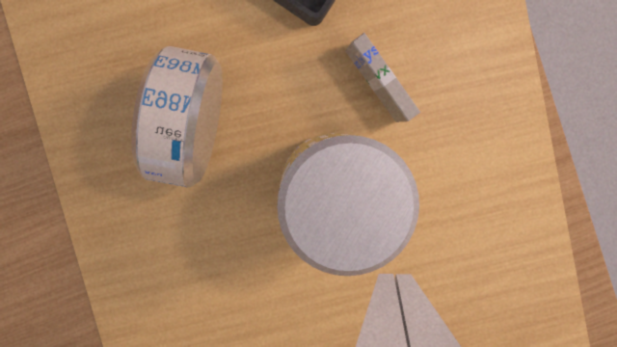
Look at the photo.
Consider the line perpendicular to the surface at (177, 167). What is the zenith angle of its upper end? ~40°.
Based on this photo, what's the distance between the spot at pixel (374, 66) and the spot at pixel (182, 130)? ~5.1 inches.
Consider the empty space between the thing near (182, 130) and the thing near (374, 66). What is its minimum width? ~3.4 inches.
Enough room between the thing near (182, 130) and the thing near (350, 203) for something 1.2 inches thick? Yep.
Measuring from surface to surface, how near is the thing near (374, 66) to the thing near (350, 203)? ~1.1 inches.
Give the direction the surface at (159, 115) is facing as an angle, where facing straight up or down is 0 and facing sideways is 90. ~1°.
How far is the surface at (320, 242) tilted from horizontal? ~0°.
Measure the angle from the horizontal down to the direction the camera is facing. ~84°.
